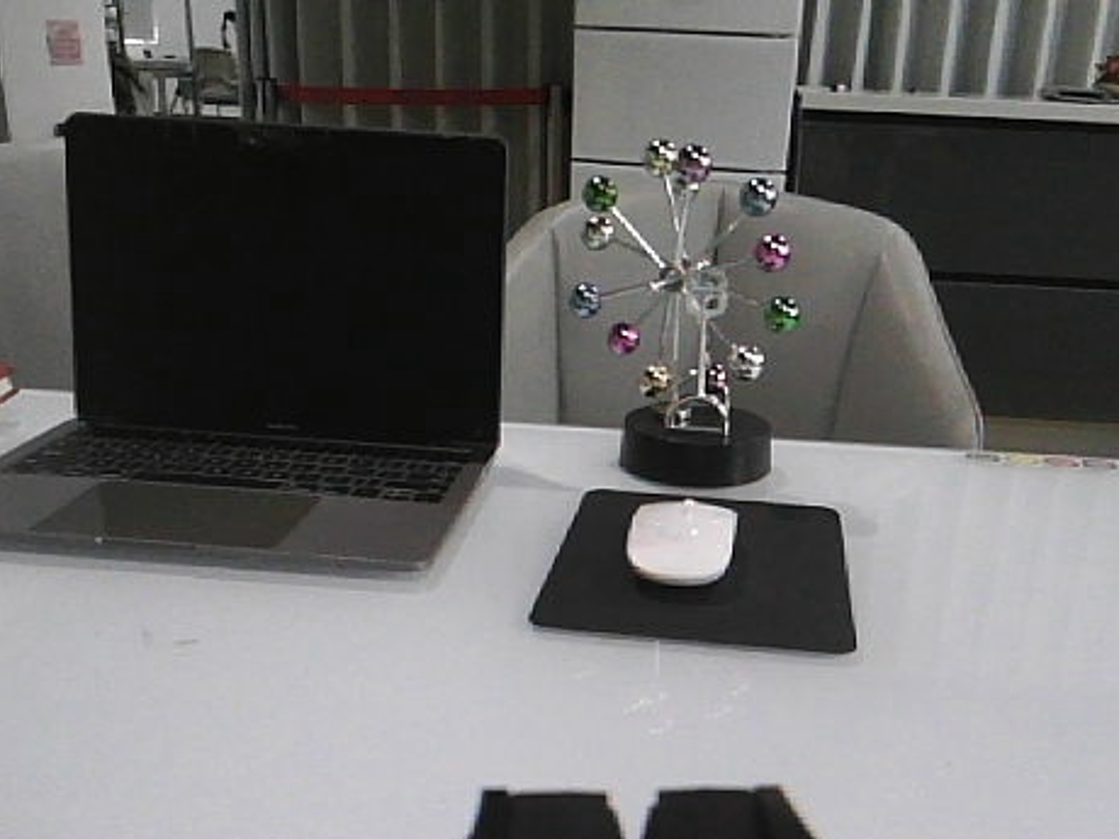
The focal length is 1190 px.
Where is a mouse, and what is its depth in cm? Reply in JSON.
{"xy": [677, 541], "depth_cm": 65.8}
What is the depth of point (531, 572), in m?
0.67
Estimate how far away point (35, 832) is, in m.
0.44
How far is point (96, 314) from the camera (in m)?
0.85
